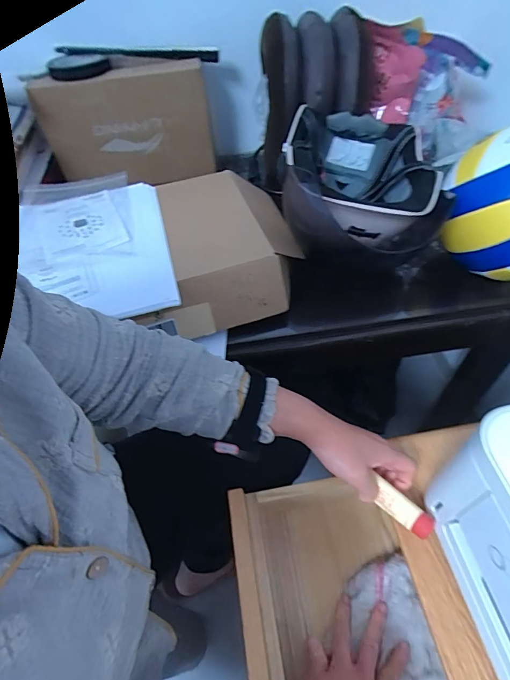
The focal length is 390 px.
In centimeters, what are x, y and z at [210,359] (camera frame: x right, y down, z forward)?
(-4.6, 2.0, 40.2)

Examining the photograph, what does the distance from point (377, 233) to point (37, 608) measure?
0.534 meters

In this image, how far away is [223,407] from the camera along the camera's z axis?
38.6 cm

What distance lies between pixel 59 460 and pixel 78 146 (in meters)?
0.693

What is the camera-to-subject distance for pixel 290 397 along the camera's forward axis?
0.429 m

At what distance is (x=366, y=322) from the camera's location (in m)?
0.567

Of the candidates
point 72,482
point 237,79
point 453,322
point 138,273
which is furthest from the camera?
point 237,79

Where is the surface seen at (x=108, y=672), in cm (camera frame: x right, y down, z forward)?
(-9.9, 22.4, 26.2)

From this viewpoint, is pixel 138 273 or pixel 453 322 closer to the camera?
pixel 138 273

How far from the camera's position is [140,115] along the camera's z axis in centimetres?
73.9

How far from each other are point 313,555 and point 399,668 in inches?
5.55

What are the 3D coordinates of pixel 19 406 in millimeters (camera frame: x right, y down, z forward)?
(-144, 40, 237)

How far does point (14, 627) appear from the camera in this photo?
0.209 meters

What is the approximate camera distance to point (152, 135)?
0.754m

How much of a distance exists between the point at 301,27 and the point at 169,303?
1.880 ft

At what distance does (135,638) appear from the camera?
33.2cm

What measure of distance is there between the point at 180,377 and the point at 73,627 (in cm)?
19.8

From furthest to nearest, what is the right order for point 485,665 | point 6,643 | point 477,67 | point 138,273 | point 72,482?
point 477,67
point 138,273
point 485,665
point 72,482
point 6,643

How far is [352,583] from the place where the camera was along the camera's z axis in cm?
47.9

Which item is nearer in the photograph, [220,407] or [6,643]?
[6,643]

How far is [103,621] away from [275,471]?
1.277 ft

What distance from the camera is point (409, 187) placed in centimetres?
59.2
